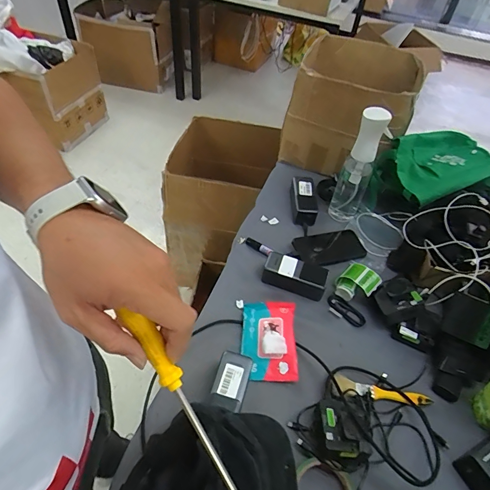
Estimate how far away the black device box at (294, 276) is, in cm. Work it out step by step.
Endpoints: (263, 266), (325, 286)
Physical size ≈ 13.2 cm
Size in the image = √((325 − 263)² + (286 − 266)²) = 65 px
Focal length ≈ 370 px
Distance from the camera = focal length × physical size / size in the image = 370 × 13.2 / 65 = 75.1 cm
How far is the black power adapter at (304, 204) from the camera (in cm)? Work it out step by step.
Endpoints: (302, 177), (307, 226)
Physical size ≈ 12.0 cm
Size in the image = √((307 − 302)² + (226 − 177)²) = 49 px
Distance from the camera = focal length × physical size / size in the image = 370 × 12.0 / 49 = 90.6 cm
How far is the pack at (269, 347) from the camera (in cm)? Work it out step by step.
Endpoints: (269, 301), (269, 381)
Physical size ≈ 14.5 cm
Size in the image = 381 − 301 = 80 px
Distance from the camera = focal length × physical size / size in the image = 370 × 14.5 / 80 = 67.1 cm
